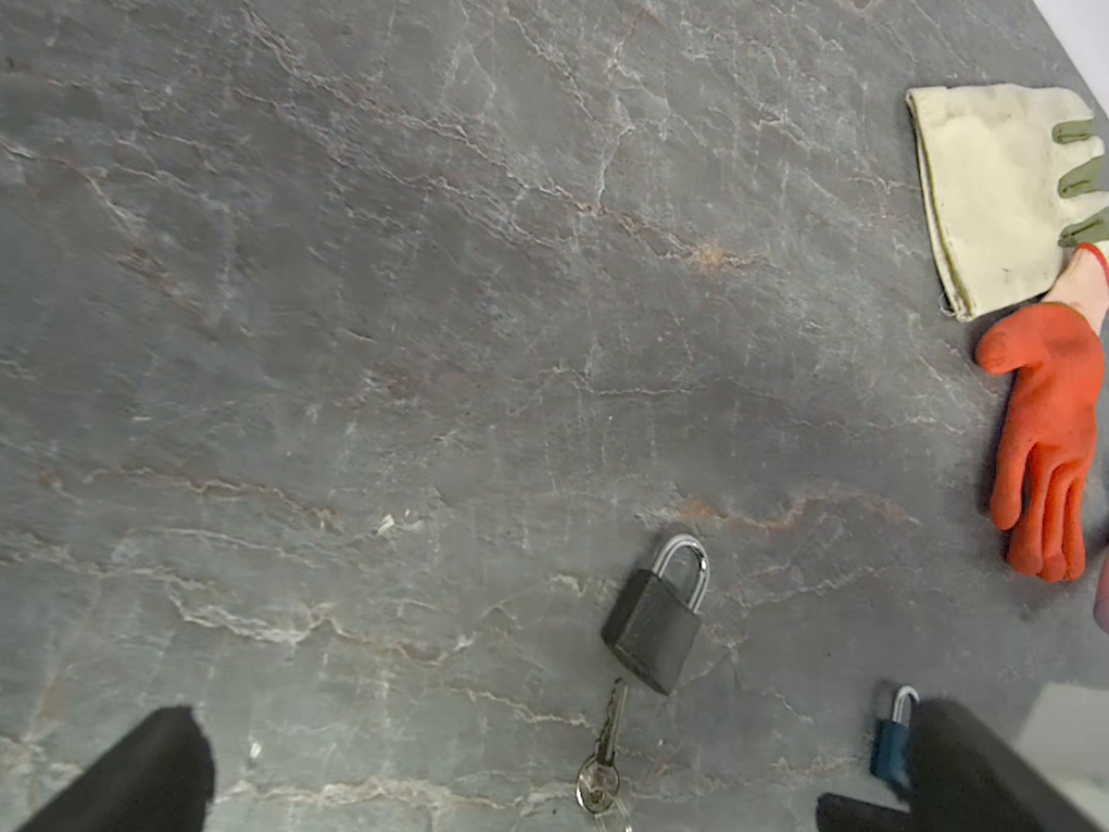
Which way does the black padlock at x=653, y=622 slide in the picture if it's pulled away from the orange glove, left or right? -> left
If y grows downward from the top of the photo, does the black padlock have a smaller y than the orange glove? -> no
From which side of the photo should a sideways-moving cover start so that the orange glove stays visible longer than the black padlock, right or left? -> left
